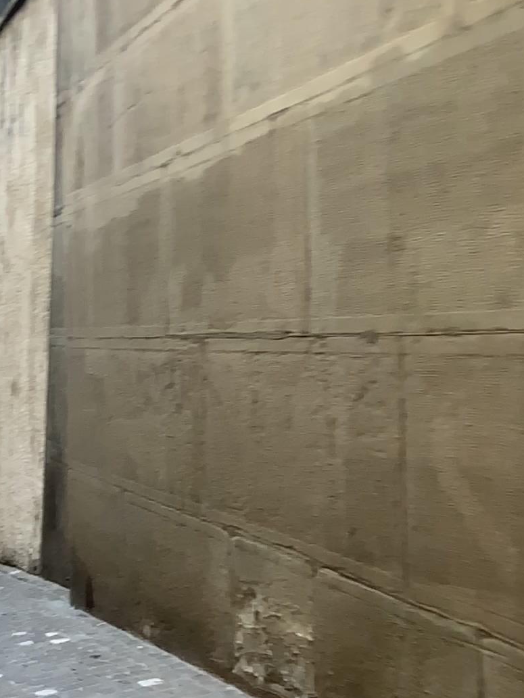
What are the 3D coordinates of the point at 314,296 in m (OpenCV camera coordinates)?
(0.20, -0.20, 4.14)

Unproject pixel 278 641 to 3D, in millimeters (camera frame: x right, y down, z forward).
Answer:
(70, 1239, 4544)

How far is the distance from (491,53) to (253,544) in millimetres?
2443

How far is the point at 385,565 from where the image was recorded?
148 inches

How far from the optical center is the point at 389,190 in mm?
3640

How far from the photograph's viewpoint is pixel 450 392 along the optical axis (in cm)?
337

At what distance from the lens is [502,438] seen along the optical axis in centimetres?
315

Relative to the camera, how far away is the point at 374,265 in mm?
3744

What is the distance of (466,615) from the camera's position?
3342 mm

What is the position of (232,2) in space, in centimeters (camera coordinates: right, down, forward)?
(-13, -152, 477)

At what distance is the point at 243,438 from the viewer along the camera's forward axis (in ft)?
15.7

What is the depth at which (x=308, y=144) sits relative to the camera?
4.14m

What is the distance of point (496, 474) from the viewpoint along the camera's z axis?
3183 mm
